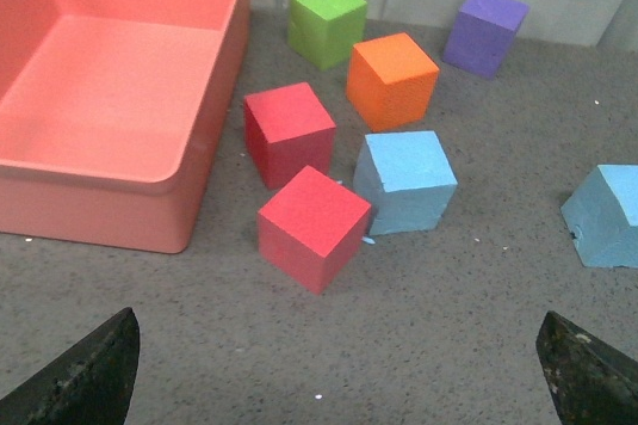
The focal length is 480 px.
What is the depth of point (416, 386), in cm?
33.2
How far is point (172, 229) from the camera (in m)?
0.347
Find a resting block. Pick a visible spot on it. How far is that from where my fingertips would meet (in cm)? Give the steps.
Where the fingertips would meet: at (331, 341), depth ≈ 10.2 cm
Resting block: at (618, 215), depth ≈ 35.6 cm
Ahead = object depth - fingertip depth = 35.6 - 10.2 = 25.4 cm
Right of the fingertips ≈ 23.9 cm
Down from the fingertips ≈ -4.1 cm
Straight-line distance = √(ahead² + right² + down²) = √(25.4² + 23.9² + (-4.1)²) = 35.1 cm
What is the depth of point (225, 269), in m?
0.378
